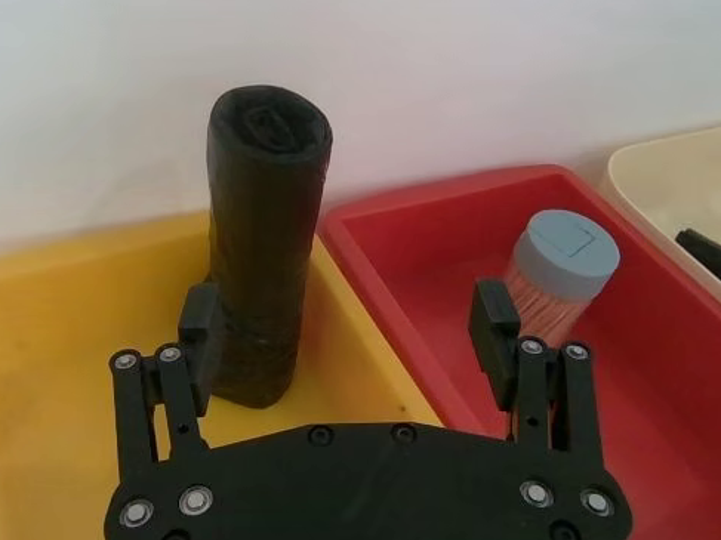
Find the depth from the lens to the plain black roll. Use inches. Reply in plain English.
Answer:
Its depth is about 9.0 inches.
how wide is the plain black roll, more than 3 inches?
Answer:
no
